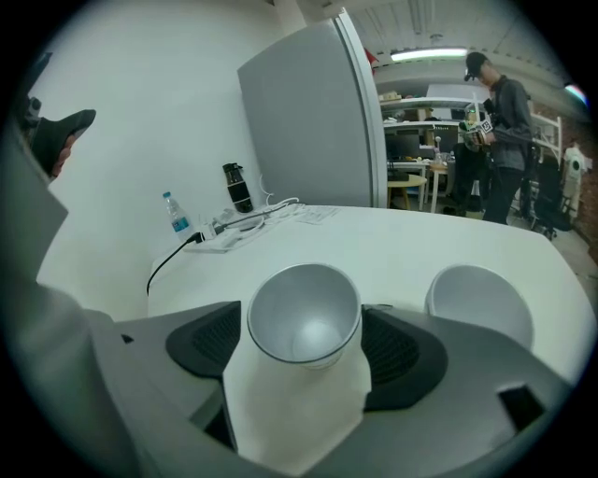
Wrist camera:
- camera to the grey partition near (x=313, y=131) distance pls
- Depth: 45.8 cm.
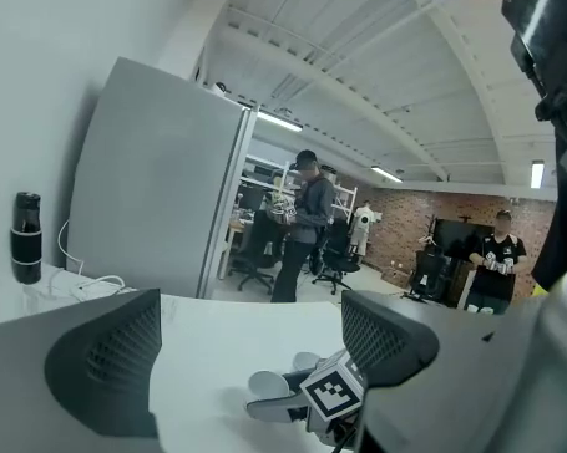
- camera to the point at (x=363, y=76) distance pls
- Depth: 180.3 cm.
